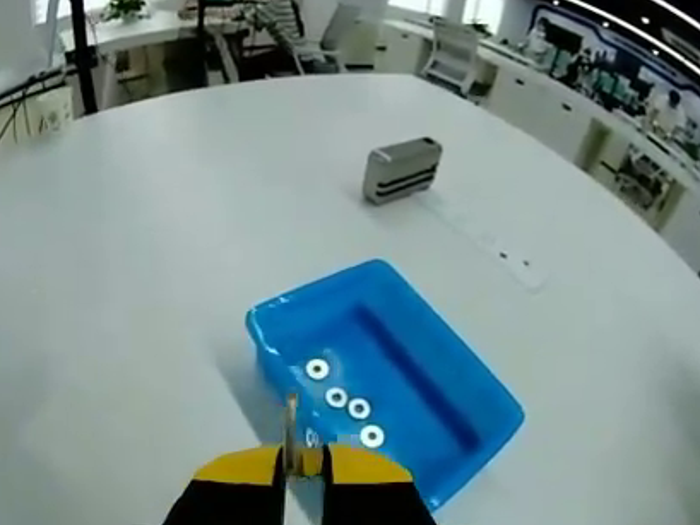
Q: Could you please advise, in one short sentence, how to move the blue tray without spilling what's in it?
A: Keep it level and move it slowly so the small rings don't slide out.
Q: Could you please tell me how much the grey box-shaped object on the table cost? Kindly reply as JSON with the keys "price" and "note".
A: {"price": null, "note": "The price can't be told from the photo."}
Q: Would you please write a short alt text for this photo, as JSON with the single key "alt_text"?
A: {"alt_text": "A gripper with yellow and black fingers reaches towards a blue tray holding small white rings on a white table in an office."}
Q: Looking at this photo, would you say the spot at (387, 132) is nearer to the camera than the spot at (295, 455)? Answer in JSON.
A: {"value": false}
